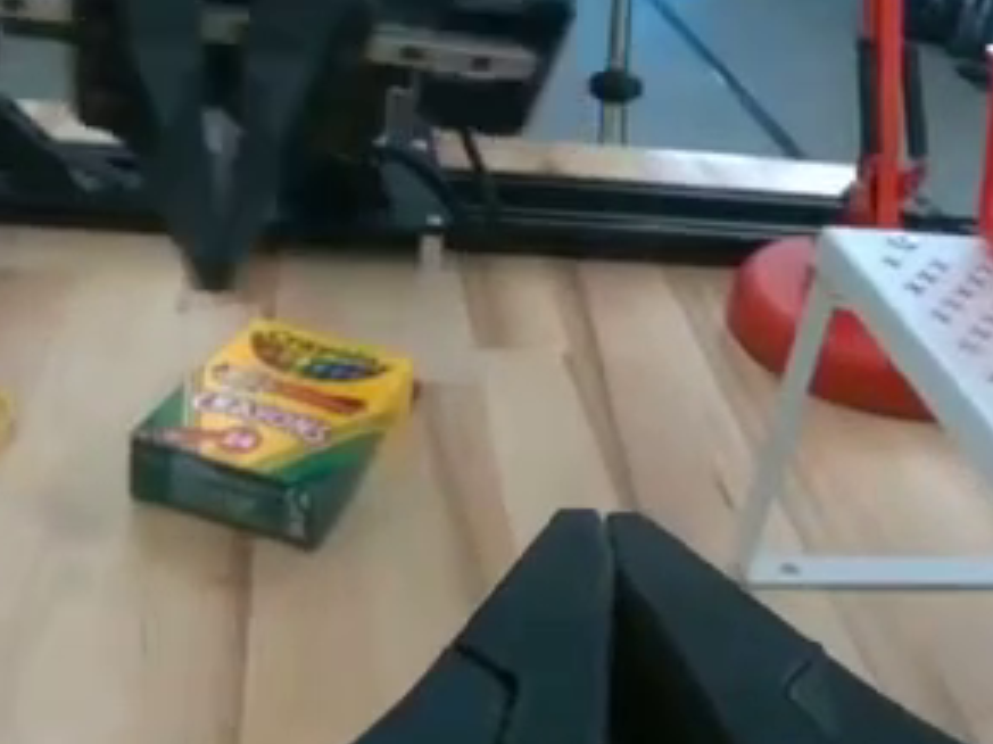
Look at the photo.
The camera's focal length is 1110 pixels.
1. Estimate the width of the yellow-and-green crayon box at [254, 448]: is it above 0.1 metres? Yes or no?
no
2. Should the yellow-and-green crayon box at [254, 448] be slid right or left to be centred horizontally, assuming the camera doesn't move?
right
